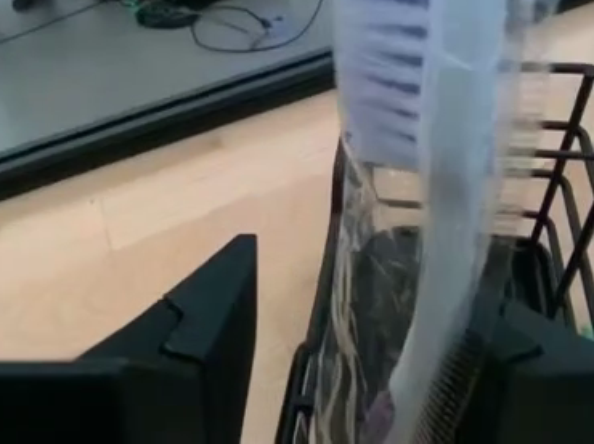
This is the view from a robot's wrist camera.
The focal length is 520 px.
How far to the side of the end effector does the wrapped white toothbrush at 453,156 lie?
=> 1.1 cm to the right
